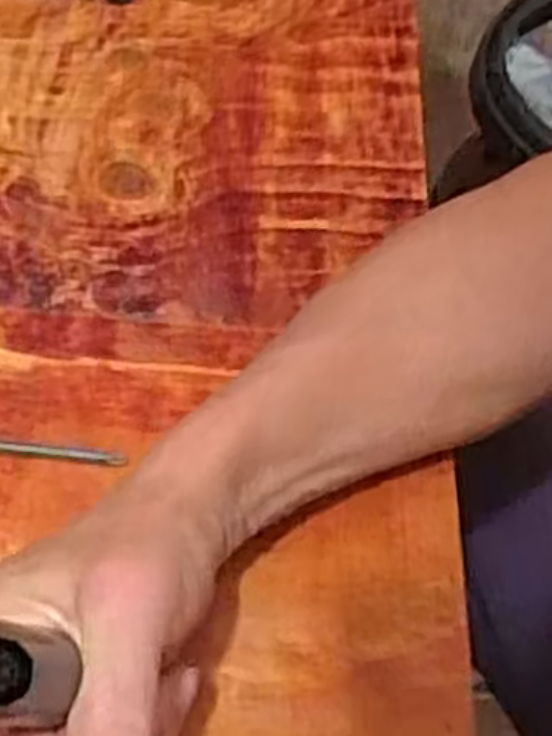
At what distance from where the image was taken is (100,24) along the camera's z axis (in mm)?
590

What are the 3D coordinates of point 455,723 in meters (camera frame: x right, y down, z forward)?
(0.060, 0.122, 0.389)

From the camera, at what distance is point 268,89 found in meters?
0.570

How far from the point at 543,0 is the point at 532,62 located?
2.30 inches

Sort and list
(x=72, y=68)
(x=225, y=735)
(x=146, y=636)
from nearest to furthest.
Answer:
1. (x=146, y=636)
2. (x=225, y=735)
3. (x=72, y=68)

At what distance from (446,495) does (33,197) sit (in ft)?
0.779

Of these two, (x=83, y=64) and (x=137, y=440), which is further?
(x=83, y=64)

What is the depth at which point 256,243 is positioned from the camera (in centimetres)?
51.1

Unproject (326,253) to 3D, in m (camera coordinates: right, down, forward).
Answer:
(0.022, -0.054, 0.511)

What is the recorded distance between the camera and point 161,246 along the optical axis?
0.505 metres

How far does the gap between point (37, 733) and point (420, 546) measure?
0.182 metres

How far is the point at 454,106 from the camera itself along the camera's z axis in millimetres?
1709

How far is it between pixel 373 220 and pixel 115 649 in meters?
0.291

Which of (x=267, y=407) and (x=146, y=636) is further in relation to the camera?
(x=267, y=407)

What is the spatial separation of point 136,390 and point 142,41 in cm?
23.2

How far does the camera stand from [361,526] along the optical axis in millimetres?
428

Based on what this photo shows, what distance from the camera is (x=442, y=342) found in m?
0.413

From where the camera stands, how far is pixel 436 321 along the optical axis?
1.363ft

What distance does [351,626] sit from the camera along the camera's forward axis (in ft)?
1.328

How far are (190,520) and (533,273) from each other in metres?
0.175

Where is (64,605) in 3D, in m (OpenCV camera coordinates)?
(-0.061, 0.068, 0.307)

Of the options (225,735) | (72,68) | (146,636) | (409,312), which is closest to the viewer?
(146,636)

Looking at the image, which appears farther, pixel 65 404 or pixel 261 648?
pixel 65 404
